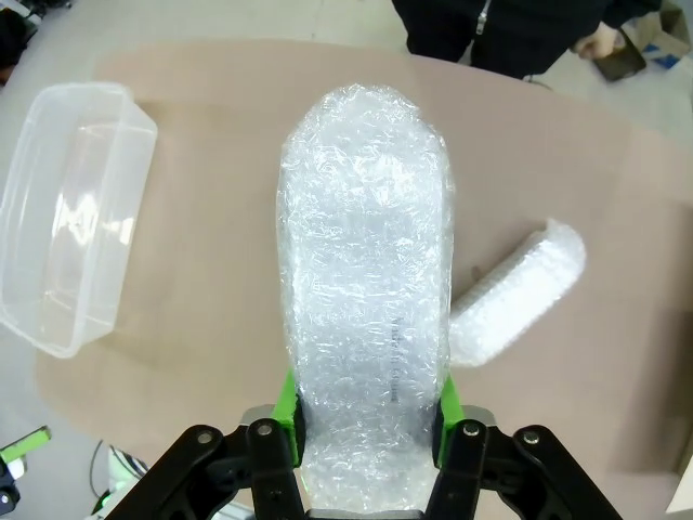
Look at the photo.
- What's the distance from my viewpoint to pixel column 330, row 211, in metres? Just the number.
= 0.111
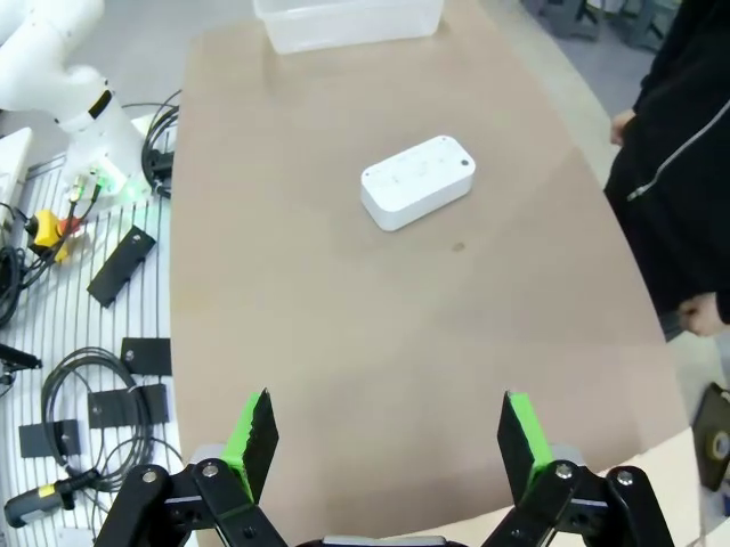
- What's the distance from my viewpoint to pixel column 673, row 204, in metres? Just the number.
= 0.465
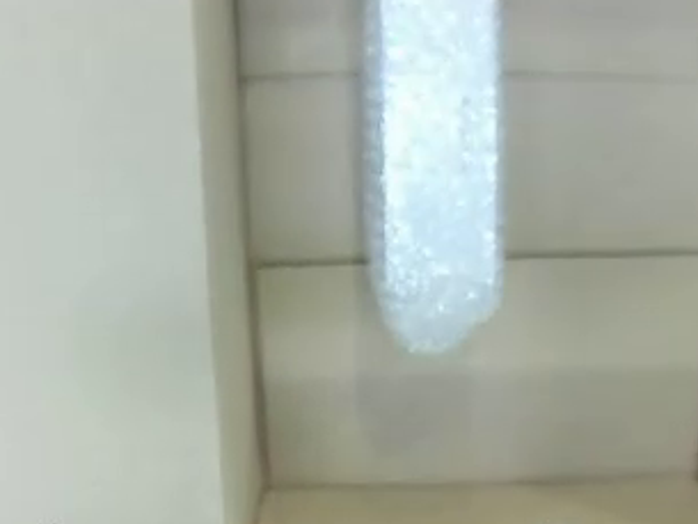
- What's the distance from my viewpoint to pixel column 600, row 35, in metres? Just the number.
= 0.402
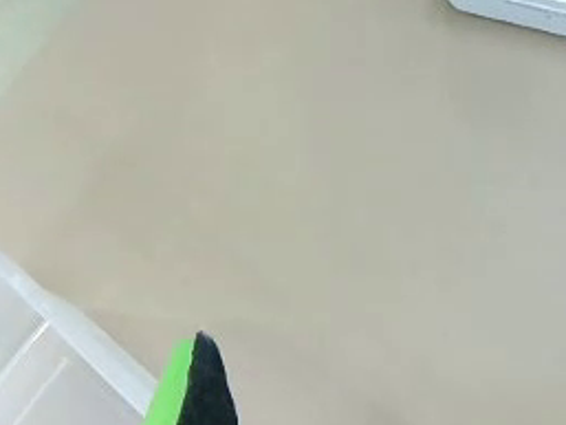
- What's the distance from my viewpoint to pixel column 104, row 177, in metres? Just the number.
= 0.500
